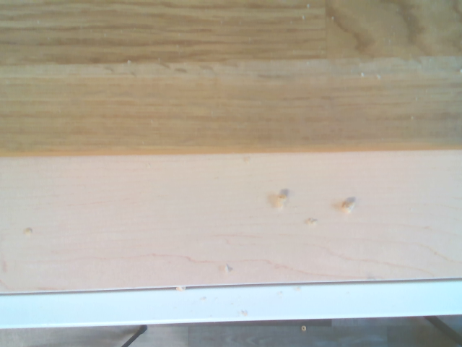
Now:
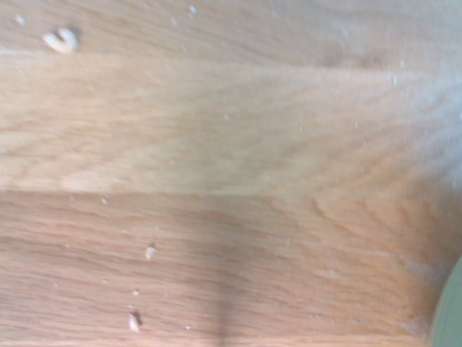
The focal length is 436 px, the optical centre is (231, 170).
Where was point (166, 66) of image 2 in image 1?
out of view
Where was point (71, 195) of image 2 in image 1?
out of view
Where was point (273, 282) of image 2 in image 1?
out of view
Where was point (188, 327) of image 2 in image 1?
out of view
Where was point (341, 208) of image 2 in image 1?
out of view
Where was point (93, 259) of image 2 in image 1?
out of view
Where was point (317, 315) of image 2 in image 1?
out of view
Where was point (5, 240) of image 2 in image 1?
out of view
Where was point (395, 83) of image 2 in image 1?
out of view
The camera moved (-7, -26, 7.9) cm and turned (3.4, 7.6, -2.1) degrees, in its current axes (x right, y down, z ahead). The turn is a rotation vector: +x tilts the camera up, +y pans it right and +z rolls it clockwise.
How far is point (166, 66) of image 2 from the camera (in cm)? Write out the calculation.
In image 1: out of view, so can't triangulate
Estimated depth ≈ 15.3 cm
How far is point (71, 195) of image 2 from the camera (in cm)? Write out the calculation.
In image 1: out of view, so can't triangulate
Estimated depth ≈ 14.5 cm
